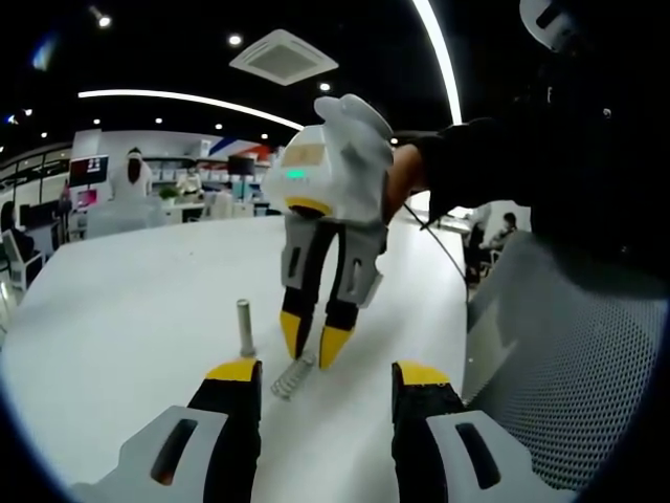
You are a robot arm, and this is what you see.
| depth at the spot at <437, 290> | 406 millimeters |
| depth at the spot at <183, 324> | 217 millimeters |
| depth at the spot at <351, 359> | 207 millimeters |
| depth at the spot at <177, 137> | 3411 millimeters |
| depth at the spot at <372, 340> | 243 millimeters |
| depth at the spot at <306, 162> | 111 millimeters |
